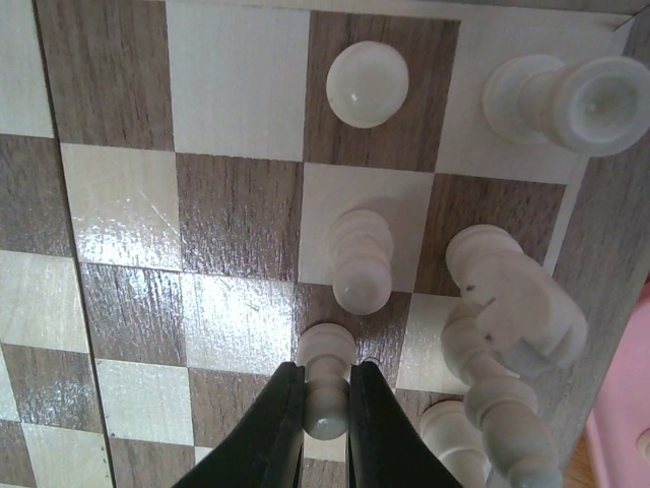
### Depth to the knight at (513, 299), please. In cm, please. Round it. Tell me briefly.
The camera is 7 centimetres from the knight at (513, 299).

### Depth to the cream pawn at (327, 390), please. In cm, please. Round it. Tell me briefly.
The camera is 9 centimetres from the cream pawn at (327, 390).

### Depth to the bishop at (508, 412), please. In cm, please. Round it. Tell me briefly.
The camera is 7 centimetres from the bishop at (508, 412).

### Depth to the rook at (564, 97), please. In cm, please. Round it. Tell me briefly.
The camera is 5 centimetres from the rook at (564, 97).

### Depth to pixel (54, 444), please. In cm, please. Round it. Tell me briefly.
The camera is 13 centimetres from pixel (54, 444).

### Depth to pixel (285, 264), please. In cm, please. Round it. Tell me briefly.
The camera is 10 centimetres from pixel (285, 264).

